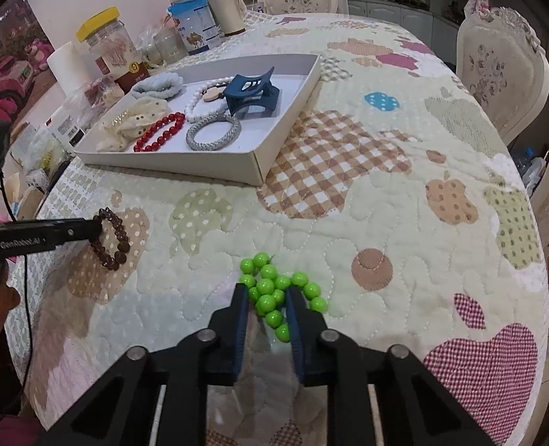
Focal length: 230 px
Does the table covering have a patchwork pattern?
Yes, it does.

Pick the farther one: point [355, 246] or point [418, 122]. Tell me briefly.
For point [355, 246] versus point [418, 122], the deeper object is point [418, 122].

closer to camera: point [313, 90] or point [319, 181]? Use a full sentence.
Looking at point [313, 90] and point [319, 181], what sits nearer the lens is point [319, 181].

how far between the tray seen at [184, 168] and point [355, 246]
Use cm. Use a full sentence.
A straight line from the tray seen at [184, 168] to point [355, 246] would be 14.8 centimetres long.

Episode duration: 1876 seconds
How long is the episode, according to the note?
1876 seconds

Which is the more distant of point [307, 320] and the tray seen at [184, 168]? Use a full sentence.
Comparing how far point [307, 320] and the tray seen at [184, 168] are from the camera, the farther is the tray seen at [184, 168].

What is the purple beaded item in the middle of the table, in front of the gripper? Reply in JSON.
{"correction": "The beaded item in front of the gripper is bright green, not purple."}

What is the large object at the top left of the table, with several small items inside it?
It is a white, shallow box or tray.

